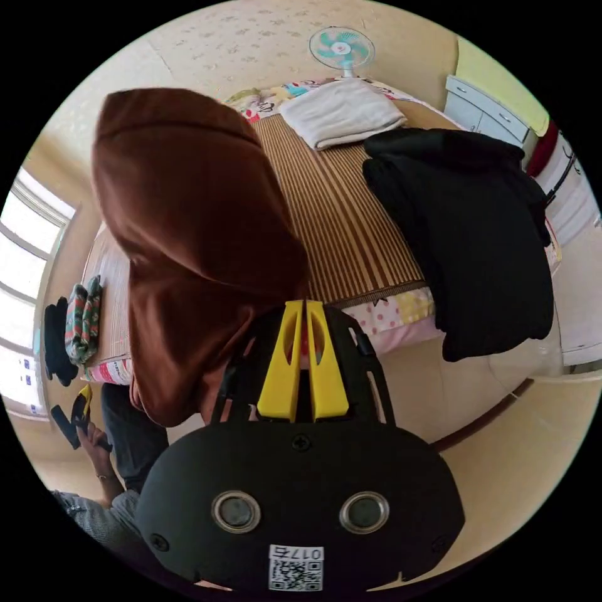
Please tell me the depth of the striped bed mat at (338, 207) as seen from the camera.
It's about 0.246 m away.
I need to know which is nearer the camera, the point at (338, 278) or the point at (299, 204).
Looks like the point at (338, 278).
Find the distance between the point at (305, 219) and the camera.
The depth is 0.252 m.
Can you measure the point at (383, 243) to the striped bed mat at (338, 207)?
Looks like 0.092 m.
how far away is the point at (232, 449) from the point at (426, 278)
Roughly 0.244 m.
